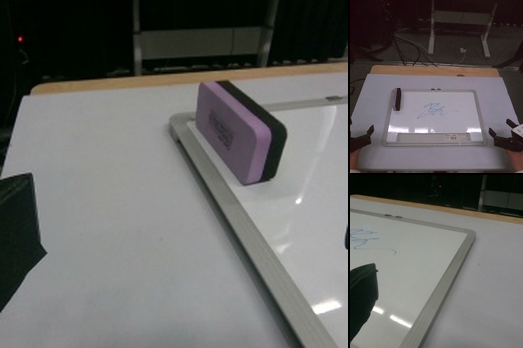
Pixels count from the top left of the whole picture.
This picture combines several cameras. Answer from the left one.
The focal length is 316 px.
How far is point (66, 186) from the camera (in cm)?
27.3
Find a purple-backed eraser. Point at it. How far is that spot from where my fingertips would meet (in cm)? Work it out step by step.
Where the fingertips would meet: at (189, 195), depth ≈ 11.4 cm
Purple-backed eraser: at (240, 131), depth ≈ 25.0 cm
Ahead = object depth - fingertip depth = 25.0 - 11.4 = 13.6 cm
Right of the fingertips ≈ 5.2 cm
Down from the fingertips ≈ -4.2 cm
Total distance = sqrt(ahead^2 + right^2 + down^2) = sqrt(13.6^2 + 5.2^2 + (-4.2)^2) = 15.2 cm
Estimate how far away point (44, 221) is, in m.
0.240
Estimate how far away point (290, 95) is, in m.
0.428
